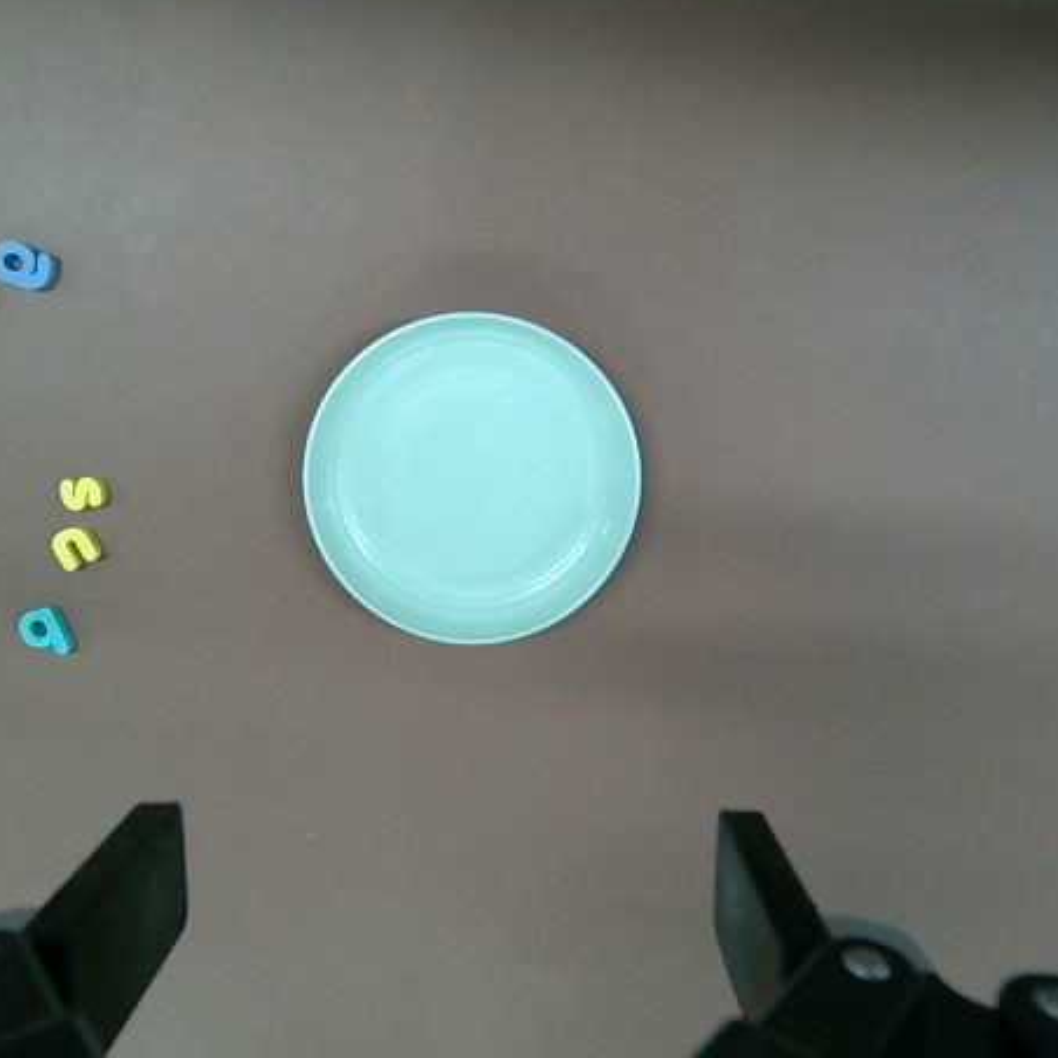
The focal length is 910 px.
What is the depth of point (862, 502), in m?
0.570
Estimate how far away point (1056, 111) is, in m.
0.532
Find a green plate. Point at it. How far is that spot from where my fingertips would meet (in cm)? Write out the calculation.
Where the fingertips would meet: pixel (458, 829), depth ≈ 16.4 cm
Green plate: pixel (473, 466), depth ≈ 55.3 cm
Ahead = object depth - fingertip depth = 55.3 - 16.4 = 38.9 cm
Right of the fingertips ≈ -1.6 cm
Down from the fingertips ≈ -8.0 cm
Straight-line distance = sqrt(ahead^2 + right^2 + down^2) = sqrt(38.9^2 + (-1.6)^2 + (-8.0)^2) = 39.7 cm
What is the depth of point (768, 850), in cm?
13.1
